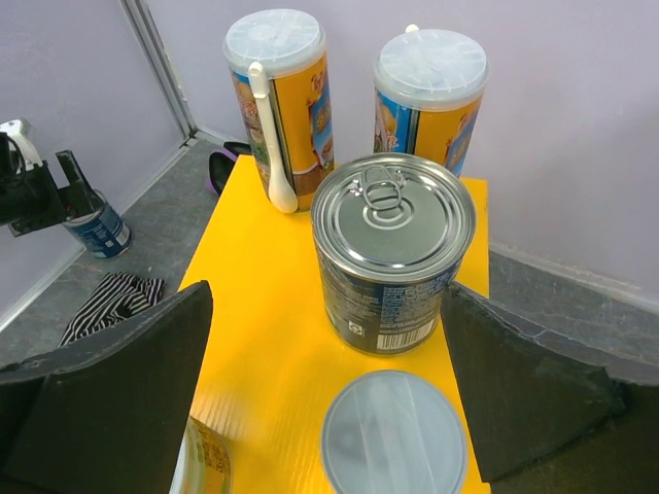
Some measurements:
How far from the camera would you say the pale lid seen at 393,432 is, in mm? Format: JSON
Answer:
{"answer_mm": 189}
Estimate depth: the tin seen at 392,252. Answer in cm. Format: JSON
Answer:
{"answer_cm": 20.1}
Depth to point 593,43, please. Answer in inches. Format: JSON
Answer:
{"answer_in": 16.7}
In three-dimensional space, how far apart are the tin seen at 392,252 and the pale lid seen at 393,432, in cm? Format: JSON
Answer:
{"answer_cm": 8.6}
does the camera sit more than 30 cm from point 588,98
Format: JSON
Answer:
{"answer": true}
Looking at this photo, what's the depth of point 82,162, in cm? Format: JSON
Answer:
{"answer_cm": 79.6}
